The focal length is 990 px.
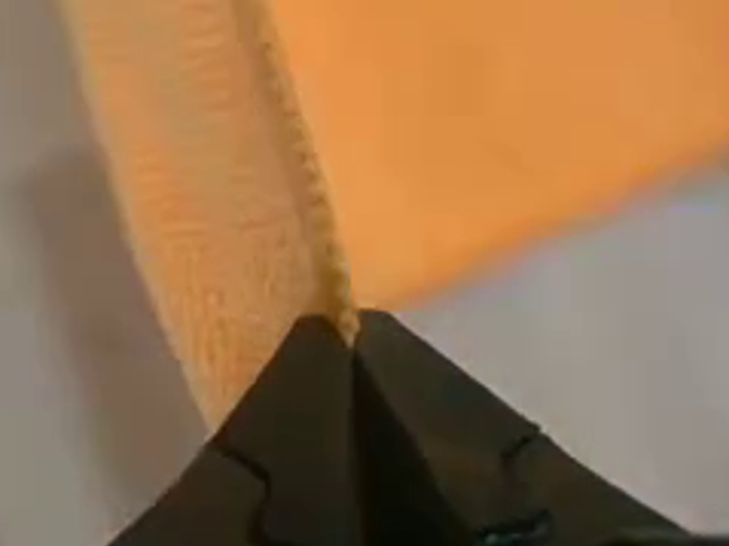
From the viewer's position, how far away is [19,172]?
0.940 feet

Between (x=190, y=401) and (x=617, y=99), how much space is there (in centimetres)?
15.5

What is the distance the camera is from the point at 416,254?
0.29 m

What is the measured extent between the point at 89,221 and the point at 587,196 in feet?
0.48

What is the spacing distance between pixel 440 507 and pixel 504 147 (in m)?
0.24

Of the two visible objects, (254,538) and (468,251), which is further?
(468,251)

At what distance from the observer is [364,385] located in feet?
0.29

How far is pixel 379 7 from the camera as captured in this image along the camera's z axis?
0.30 metres

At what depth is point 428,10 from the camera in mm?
302

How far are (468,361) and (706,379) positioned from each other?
6.8 cm

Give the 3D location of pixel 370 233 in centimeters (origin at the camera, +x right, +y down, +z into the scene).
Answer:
(0.1, -1.2, 29.3)

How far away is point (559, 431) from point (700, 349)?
0.05m

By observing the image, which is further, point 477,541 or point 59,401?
point 59,401

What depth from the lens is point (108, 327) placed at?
284 millimetres

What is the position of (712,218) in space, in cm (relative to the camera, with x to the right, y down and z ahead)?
(10.1, -1.7, 30.6)

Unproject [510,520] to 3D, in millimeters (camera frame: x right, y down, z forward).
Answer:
(9, 15, 66)

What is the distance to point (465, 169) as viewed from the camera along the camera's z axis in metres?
0.30

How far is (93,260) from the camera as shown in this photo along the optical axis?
286 mm

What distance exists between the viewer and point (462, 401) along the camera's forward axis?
8.5cm

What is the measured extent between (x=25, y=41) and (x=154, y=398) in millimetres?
116

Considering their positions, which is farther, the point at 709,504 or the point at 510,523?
the point at 709,504
